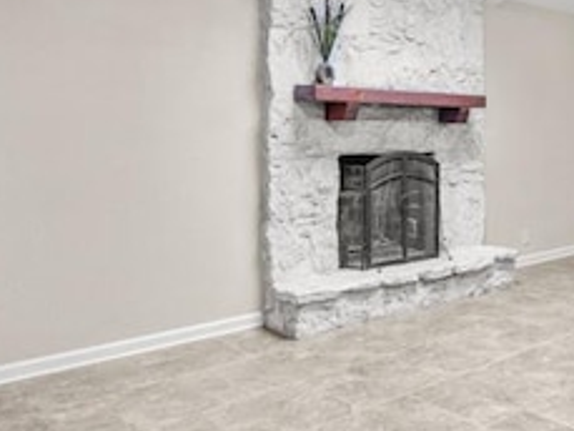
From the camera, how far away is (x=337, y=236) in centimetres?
474

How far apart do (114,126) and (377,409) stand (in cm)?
219

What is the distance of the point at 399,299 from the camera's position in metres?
4.60

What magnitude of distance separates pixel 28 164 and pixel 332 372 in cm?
190

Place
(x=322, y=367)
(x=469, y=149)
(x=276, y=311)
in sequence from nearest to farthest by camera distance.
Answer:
(x=322, y=367)
(x=276, y=311)
(x=469, y=149)

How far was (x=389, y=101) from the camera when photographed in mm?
4520

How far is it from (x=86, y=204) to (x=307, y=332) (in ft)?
4.72

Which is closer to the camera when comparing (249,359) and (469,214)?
(249,359)

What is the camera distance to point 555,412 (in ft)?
9.14

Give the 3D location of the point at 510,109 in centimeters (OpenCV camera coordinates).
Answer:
(201, -96, 566)

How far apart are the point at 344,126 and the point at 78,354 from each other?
2.04 meters

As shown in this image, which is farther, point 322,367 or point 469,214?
point 469,214

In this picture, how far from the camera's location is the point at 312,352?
4.00 m

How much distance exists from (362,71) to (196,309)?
1.91m

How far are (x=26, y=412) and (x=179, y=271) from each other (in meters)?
1.10

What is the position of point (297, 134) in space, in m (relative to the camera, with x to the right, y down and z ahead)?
(0.10, -0.56, 4.55)

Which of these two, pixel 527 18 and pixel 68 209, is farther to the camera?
pixel 527 18

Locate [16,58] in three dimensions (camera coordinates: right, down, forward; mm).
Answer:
(-1302, -833, 3853)

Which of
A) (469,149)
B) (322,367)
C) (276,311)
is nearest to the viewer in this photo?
(322,367)

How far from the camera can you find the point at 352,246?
4.84m

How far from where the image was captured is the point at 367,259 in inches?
185

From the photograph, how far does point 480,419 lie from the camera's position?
2826mm

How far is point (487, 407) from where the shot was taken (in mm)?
2938
